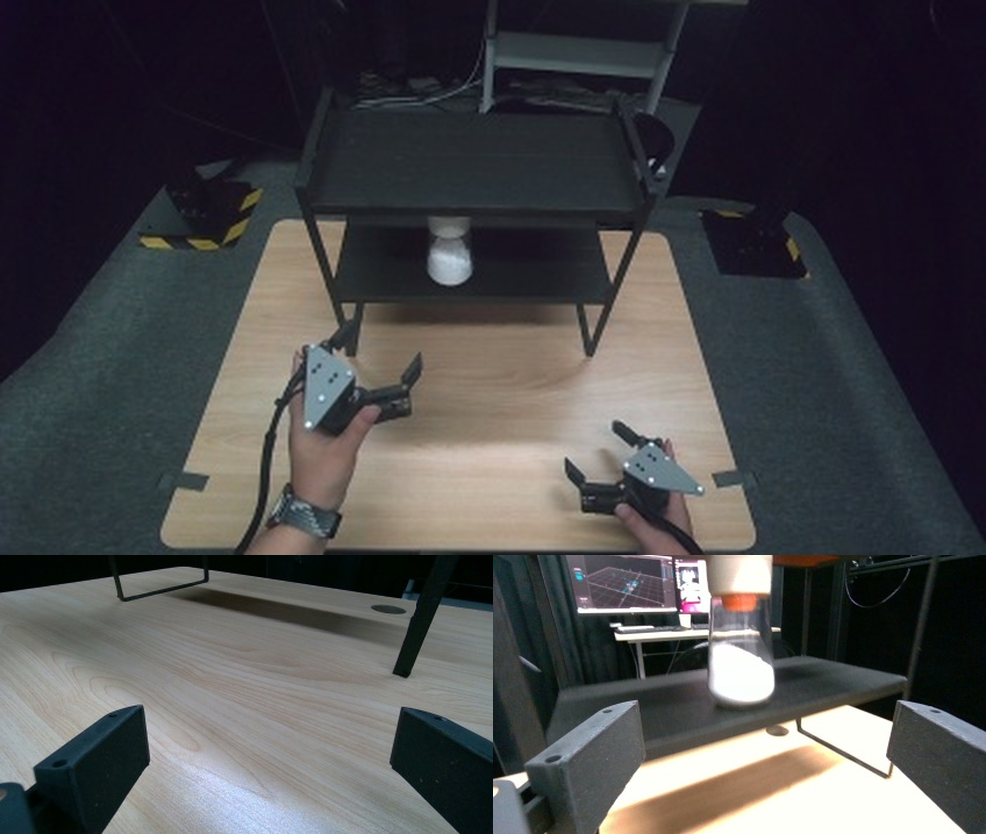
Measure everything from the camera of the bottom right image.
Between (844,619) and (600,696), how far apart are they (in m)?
1.304

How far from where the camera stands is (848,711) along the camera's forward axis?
678mm

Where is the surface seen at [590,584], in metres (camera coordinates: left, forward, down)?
(0.871, 1.468, -0.647)

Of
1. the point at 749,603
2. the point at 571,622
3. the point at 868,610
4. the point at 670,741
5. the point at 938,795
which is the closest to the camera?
the point at 938,795

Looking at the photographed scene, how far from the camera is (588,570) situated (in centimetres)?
144.5

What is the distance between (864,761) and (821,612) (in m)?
1.101

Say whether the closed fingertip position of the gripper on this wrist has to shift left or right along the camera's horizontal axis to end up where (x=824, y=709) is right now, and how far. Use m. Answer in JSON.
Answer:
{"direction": "right", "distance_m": 0.068}

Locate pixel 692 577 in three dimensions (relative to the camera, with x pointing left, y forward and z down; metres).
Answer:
(0.314, 1.669, -0.778)

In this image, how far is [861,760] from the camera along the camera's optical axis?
1.464ft

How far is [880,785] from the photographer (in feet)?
1.288

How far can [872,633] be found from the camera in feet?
4.005

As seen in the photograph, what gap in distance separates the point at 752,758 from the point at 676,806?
167 millimetres

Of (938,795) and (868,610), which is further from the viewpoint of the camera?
(868,610)

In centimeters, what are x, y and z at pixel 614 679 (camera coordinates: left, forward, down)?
(94.2, 189.1, -12.1)

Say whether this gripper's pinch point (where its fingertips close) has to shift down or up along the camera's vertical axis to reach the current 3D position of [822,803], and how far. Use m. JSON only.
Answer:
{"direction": "down", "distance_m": 0.147}

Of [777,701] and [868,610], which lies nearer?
[777,701]

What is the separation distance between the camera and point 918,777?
0.265 feet

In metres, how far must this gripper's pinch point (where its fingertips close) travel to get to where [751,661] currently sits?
0.107

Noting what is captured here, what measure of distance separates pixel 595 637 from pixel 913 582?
6.200ft

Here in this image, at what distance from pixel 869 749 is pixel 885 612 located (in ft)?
3.036

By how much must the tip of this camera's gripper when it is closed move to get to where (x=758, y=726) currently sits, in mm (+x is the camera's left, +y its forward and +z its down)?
(-5, 85, 17)

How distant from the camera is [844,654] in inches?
53.34

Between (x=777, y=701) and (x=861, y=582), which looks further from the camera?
(x=861, y=582)

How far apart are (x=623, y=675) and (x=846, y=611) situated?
1.576 m

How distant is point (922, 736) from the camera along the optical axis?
0.079 m

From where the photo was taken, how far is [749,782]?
405 millimetres

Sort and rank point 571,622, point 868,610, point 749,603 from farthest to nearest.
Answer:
1. point 571,622
2. point 868,610
3. point 749,603
